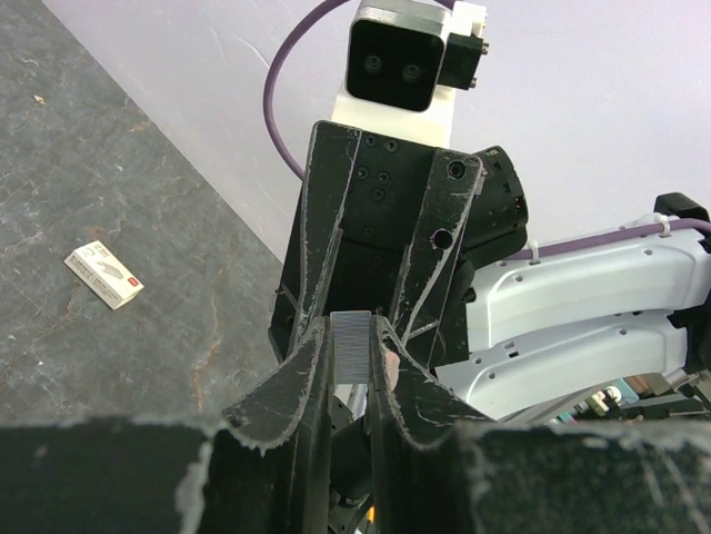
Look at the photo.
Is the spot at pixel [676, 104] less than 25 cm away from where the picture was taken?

no

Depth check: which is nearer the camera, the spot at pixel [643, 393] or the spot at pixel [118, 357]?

the spot at pixel [118, 357]

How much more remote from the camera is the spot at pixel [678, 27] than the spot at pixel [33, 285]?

approximately 22.0 cm

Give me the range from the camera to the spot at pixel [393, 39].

approximately 20.5 cm

